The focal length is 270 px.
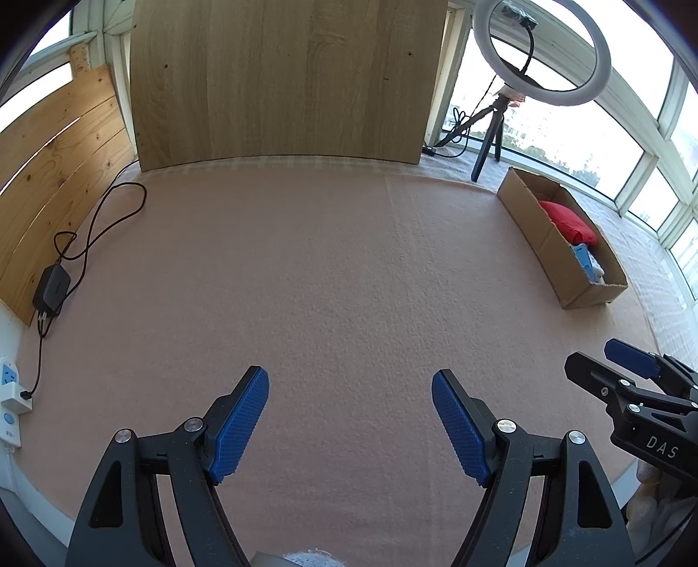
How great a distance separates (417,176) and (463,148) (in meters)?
0.270

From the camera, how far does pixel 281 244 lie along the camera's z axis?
0.307m

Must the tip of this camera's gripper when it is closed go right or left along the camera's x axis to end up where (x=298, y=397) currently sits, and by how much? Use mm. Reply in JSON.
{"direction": "left", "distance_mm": 43}

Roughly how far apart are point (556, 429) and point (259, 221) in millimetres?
443

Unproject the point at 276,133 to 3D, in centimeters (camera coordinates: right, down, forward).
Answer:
(-13.1, -29.9, 40.8)

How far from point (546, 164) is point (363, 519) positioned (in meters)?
1.018

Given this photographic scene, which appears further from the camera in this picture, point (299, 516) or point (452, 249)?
point (452, 249)

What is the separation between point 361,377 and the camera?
0.233m

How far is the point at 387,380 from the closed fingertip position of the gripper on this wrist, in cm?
11.5

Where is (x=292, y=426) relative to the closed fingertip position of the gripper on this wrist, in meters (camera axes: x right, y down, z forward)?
(-0.047, 0.071, 0.072)

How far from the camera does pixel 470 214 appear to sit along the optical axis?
0.405 meters

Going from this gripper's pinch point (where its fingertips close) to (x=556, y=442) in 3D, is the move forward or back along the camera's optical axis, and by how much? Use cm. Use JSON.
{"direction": "back", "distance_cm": 7.1}

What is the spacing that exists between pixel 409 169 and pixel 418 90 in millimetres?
160

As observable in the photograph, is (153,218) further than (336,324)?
Yes

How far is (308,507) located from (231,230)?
0.314m

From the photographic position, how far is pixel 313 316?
0.260 meters

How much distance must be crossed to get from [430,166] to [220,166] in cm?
40.6

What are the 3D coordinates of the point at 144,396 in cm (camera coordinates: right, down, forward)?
(-19.7, 9.4, 19.1)

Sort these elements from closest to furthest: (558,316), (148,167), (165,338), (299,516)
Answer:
1. (299,516)
2. (165,338)
3. (558,316)
4. (148,167)

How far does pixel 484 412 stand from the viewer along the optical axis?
0.078 metres

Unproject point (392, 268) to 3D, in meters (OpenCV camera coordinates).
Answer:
(0.050, -0.035, 0.305)

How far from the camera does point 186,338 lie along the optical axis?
0.758 ft

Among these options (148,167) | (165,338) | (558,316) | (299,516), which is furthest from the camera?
(148,167)

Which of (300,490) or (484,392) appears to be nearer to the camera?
(300,490)

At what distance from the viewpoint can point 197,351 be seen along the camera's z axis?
226 mm

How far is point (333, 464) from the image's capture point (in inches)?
7.44

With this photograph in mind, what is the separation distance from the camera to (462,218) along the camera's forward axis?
391mm
